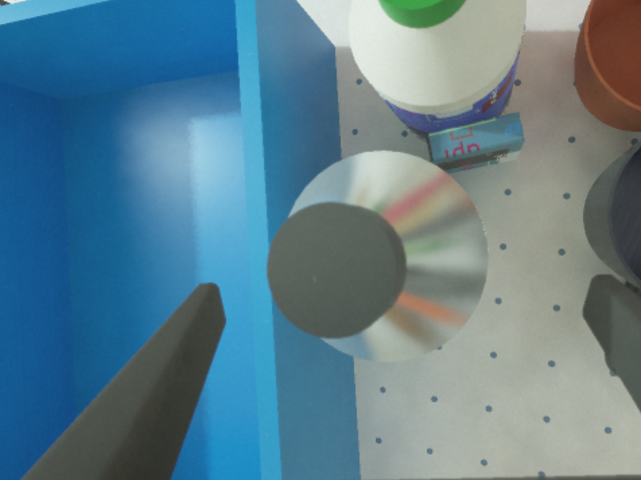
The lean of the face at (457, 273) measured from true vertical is 33 degrees.
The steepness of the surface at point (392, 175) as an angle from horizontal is 57 degrees.
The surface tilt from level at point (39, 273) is 90 degrees.
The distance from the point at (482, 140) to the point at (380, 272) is 4.5 inches.
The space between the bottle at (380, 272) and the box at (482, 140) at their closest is 0.2 inches.
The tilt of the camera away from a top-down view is 20 degrees.
